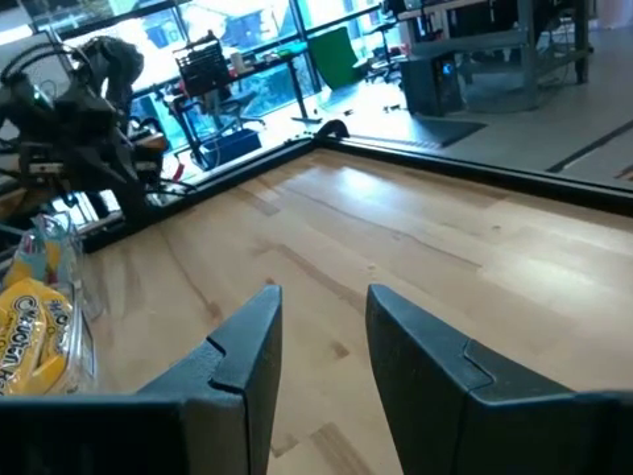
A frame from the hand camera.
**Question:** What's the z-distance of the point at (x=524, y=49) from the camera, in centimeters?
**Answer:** 329 centimeters

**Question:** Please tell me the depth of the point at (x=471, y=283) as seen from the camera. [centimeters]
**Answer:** 36 centimeters

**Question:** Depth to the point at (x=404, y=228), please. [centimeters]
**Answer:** 46 centimeters

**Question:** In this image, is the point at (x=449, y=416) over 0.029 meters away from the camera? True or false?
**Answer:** true

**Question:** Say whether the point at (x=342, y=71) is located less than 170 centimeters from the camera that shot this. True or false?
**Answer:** false

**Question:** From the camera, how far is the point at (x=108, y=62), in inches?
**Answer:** 27 inches

